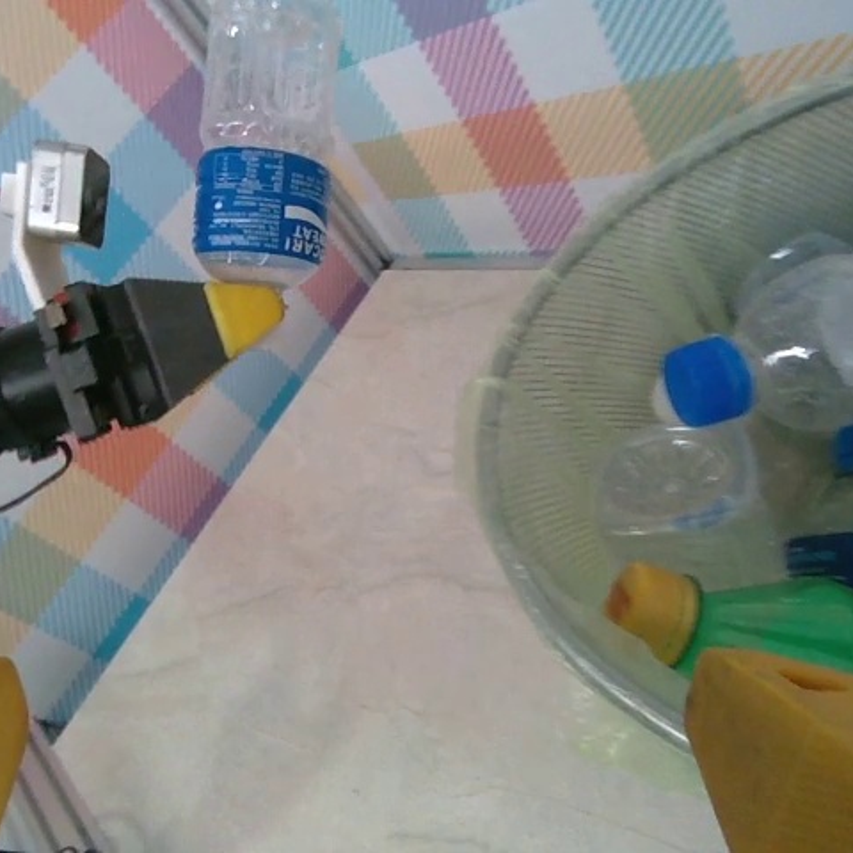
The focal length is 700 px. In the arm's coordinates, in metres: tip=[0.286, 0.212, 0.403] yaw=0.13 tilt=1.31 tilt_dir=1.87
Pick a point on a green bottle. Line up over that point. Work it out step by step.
Green bottle: pixel (816, 621)
Spot straight below the gripper: below the picture
Offset right in the picture ≈ 0.065 m
Offset up in the picture ≈ 0.064 m
Picture right, in the arm's axes = (cos(yaw), sin(yaw)) = (cos(0.13), sin(0.13)) = (0.992, 0.130)
Picture up, in the arm's axes = (-sin(yaw), cos(yaw)) = (-0.130, 0.992)
Move = offset right × picture right + offset up × picture up = 0.065 × (0.992, 0.130) + 0.064 × (-0.130, 0.992) = (0.056, 0.072) m
Goal = tip + move = (0.286, 0.212) + (0.056, 0.072) = (0.342, 0.284) m
Distance to move = √(0.056² + 0.072²) = 0.091 m
Lined up before the move (within 0.02 m)? 0.091 ≥ 0.02, so no
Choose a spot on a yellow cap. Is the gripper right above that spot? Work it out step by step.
Yellow cap: pixel (654, 603)
Spot straight below the gripper: below the picture
Offset right in the picture ≈ 0.026 m
Offset up in the picture ≈ 0.070 m
Picture right, in the arm's axes = (cos(yaw), sin(yaw)) = (cos(0.13), sin(0.13)) = (0.992, 0.130)
Picture up, in the arm's axes = (-sin(yaw), cos(yaw)) = (-0.130, 0.992)
Move = offset right × picture right + offset up × picture up = 0.026 × (0.992, 0.130) + 0.070 × (-0.130, 0.992) = (0.017, 0.073) m
Goal = tip + move = (0.286, 0.212) + (0.017, 0.073) = (0.303, 0.285) m
Distance to move = √(0.017² + 0.073²) = 0.075 m
Lined up (within 0.02 m)? 0.075 ≥ 0.02, so no
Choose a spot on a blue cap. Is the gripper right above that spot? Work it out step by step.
Blue cap: pixel (709, 382)
Spot straight below the gripper: below the picture
Offset right in the picture ≈ 0.069 m
Offset up in the picture ≈ 0.142 m
Picture right, in the arm's axes = (cos(yaw), sin(yaw)) = (cos(0.13), sin(0.13)) = (0.992, 0.130)
Picture up, in the arm's axes = (-sin(yaw), cos(yaw)) = (-0.130, 0.992)
Move = offset right × picture right + offset up × picture up = 0.069 × (0.992, 0.130) + 0.142 × (-0.130, 0.992) = (0.050, 0.150) m
Goal = tip + move = (0.286, 0.212) + (0.050, 0.150) = (0.336, 0.362) m
Distance to move = √(0.050² + 0.150²) = 0.158 m
Lined up (within 0.02 m)? 0.158 ≥ 0.02, so no
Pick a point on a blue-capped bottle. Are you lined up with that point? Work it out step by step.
Blue-capped bottle: pixel (274, 48)
Spot straight below the gripper: below the picture
Offset right in the picture ≈ -0.029 m
Offset up in the picture ≈ 0.293 m
Picture right, in the arm's axes = (cos(yaw), sin(yaw)) = (cos(0.13), sin(0.13)) = (0.992, 0.130)
Picture up, in the arm's axes = (-sin(yaw), cos(yaw)) = (-0.130, 0.992)
Move = offset right × picture right + offset up × picture up = -0.029 × (0.992, 0.130) + 0.293 × (-0.130, 0.992) = (-0.067, 0.287) m
Goal = tip + move = (0.286, 0.212) + (-0.067, 0.287) = (0.219, 0.499) m
Distance to move = √((-0.067)² + 0.287²) = 0.295 m
Lined up (within 0.02 m)? 0.295 ≥ 0.02, so no
